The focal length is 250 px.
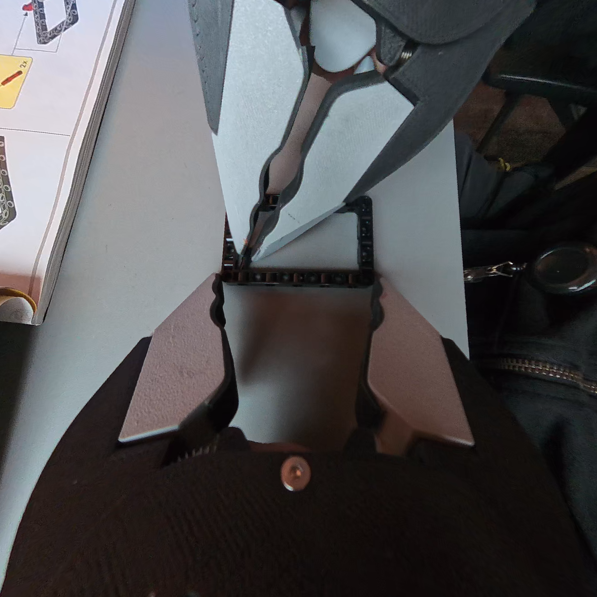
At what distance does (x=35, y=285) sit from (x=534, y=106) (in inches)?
60.00

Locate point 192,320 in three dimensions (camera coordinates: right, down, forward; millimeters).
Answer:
(-40, 9, 96)

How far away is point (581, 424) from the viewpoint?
120 millimetres

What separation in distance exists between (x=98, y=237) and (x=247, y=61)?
5.39 inches

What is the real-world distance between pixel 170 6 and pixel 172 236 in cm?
17.9

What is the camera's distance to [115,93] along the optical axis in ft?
0.57

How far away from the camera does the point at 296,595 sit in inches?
1.45

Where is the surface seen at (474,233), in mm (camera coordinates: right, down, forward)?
(147, -54, 208)

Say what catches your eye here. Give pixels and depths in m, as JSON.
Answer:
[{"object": "white bench", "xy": [145, 210], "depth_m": 0.158}]

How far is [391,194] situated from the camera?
16.1 centimetres

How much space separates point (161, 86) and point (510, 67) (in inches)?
11.88

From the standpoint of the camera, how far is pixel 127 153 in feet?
0.54

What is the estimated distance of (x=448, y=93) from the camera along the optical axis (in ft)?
0.27

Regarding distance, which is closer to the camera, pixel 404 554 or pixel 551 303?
pixel 404 554

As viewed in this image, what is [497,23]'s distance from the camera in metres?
0.07

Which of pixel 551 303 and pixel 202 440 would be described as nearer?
pixel 202 440

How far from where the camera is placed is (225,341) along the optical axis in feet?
0.29

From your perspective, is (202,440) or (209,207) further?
(209,207)
